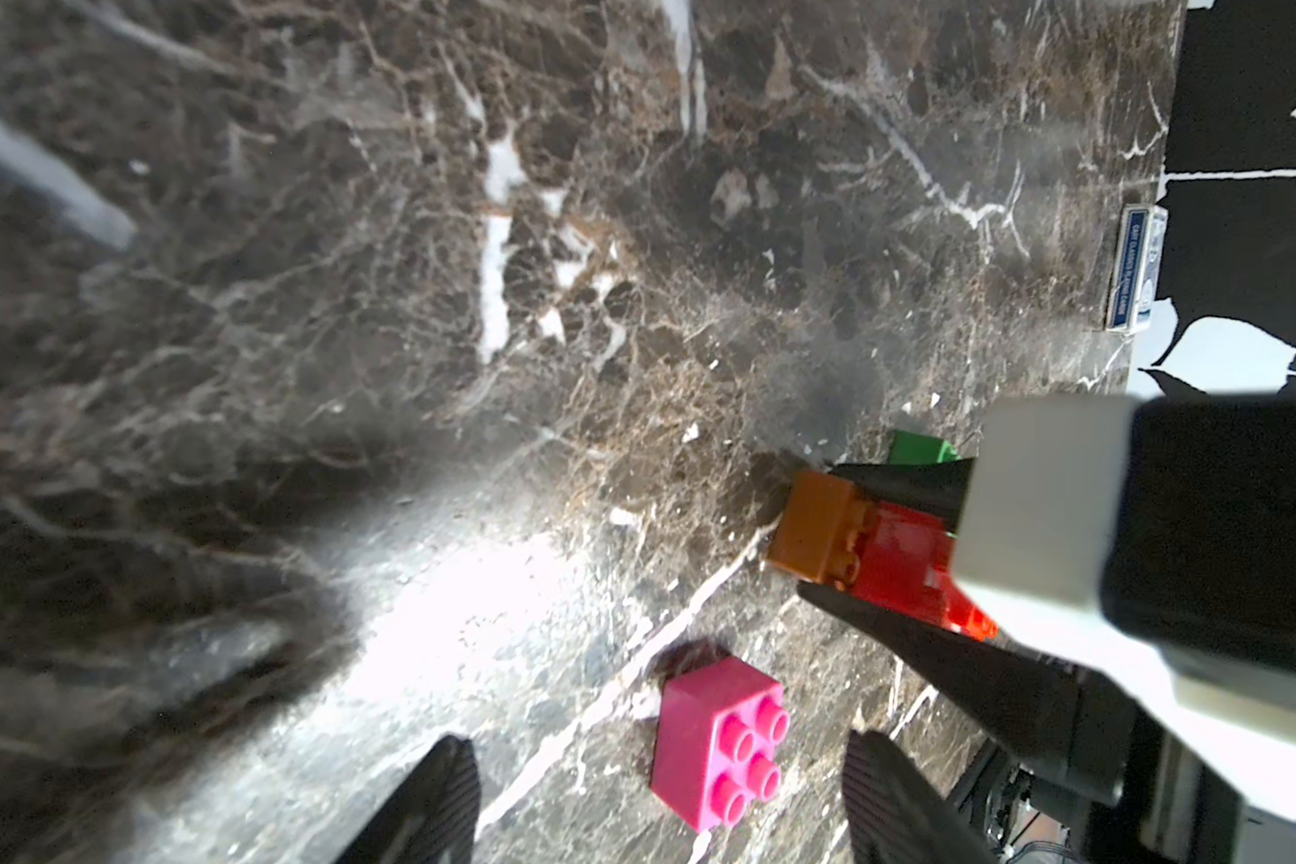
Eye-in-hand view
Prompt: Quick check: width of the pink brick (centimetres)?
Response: Roughly 3.4 cm.

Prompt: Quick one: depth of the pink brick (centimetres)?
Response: It's roughly 16.1 cm from the lens.

